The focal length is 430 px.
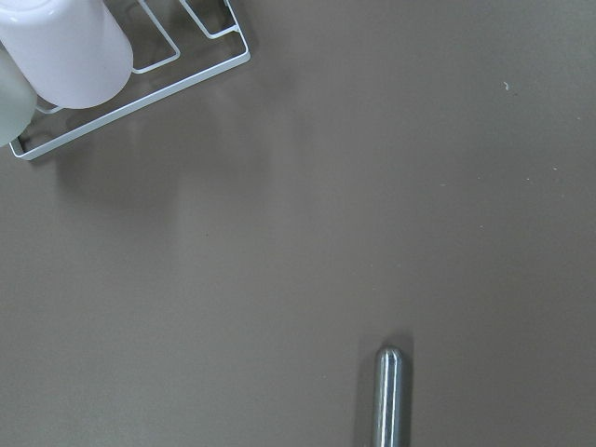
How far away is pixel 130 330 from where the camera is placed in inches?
15.20

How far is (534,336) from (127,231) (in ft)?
1.214

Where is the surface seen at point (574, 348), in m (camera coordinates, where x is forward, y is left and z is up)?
(0.374, -0.239, -0.106)

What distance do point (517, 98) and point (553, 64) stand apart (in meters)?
0.045

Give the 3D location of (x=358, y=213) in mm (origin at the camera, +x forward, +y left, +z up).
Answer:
(384, -53, 11)

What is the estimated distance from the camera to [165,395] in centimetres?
38.3

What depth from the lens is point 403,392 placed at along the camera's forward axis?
0.369m

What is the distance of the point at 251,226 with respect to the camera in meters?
0.386

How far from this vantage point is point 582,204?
37.8 cm

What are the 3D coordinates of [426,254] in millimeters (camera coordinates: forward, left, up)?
(380, -113, -25)

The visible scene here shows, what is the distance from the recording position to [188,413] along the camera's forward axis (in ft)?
1.253

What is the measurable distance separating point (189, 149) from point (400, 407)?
29.0 centimetres

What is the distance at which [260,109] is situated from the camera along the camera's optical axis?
0.390 m

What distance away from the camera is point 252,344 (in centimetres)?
38.2

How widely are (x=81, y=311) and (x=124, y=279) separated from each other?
4.8 centimetres

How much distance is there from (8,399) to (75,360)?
71 mm

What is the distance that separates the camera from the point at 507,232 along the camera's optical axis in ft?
1.243

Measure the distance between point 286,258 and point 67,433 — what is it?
25.0 cm
